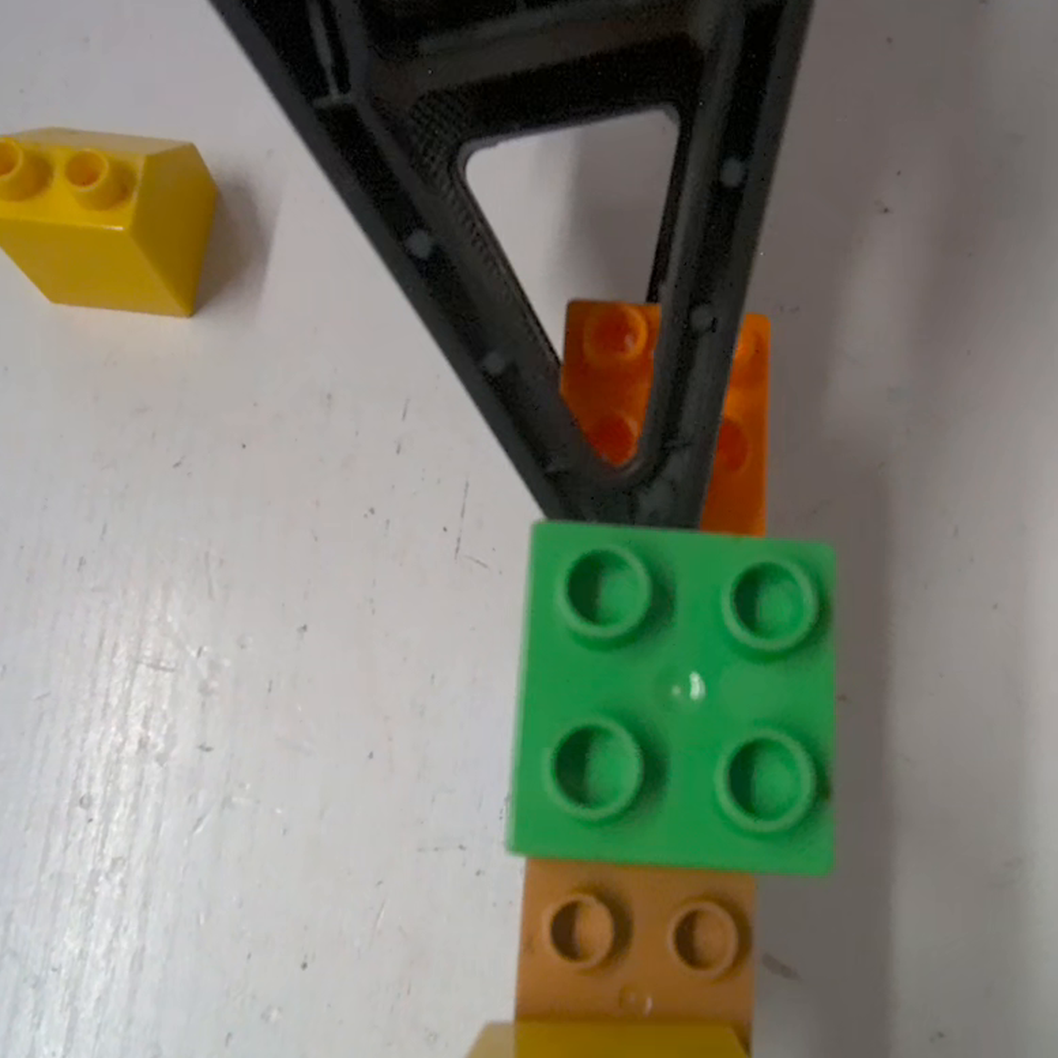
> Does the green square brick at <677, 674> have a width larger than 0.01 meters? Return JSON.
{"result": true}
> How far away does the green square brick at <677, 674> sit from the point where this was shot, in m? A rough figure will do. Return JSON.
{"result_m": 0.10}
